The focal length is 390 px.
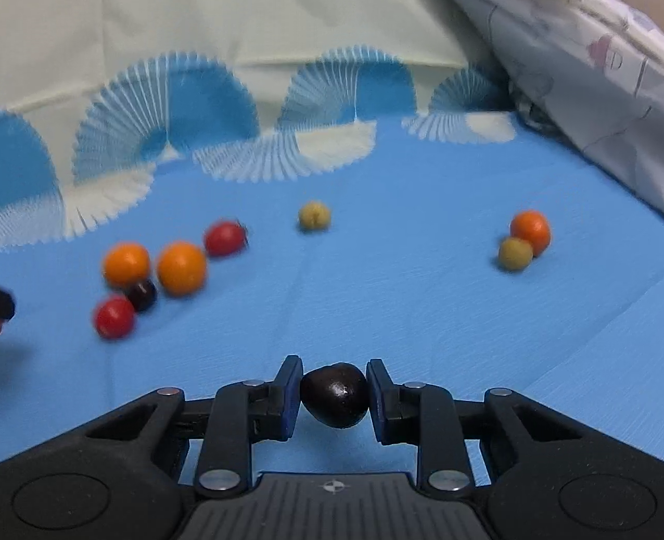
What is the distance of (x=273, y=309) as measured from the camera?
0.849ft

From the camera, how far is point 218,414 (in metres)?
0.081

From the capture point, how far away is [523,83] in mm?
637

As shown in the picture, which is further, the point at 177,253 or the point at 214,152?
the point at 214,152

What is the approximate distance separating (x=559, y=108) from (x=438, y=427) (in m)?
0.703

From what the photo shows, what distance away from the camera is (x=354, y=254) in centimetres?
30.9

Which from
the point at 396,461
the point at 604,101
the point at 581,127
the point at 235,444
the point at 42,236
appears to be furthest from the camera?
the point at 581,127

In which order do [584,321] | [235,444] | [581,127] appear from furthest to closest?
[581,127] > [584,321] > [235,444]

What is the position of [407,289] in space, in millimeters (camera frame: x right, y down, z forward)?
(53, 14, 273)

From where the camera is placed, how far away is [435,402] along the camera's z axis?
0.287 feet

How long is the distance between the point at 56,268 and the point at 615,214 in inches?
24.04

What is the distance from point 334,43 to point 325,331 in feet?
1.608

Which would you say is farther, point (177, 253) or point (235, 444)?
point (177, 253)

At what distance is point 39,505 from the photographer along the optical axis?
0.039 metres

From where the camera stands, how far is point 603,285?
271mm

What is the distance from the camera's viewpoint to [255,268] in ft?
0.970

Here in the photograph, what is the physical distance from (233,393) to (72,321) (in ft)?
0.755

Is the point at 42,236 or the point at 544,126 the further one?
the point at 544,126

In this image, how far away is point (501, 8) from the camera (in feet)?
1.723

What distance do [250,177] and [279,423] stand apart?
381 millimetres

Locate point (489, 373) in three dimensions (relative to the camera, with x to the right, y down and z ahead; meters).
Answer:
(0.092, 0.060, 0.208)

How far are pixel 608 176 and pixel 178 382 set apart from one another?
61.5 centimetres

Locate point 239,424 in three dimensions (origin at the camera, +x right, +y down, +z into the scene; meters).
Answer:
(-0.020, 0.033, 0.077)
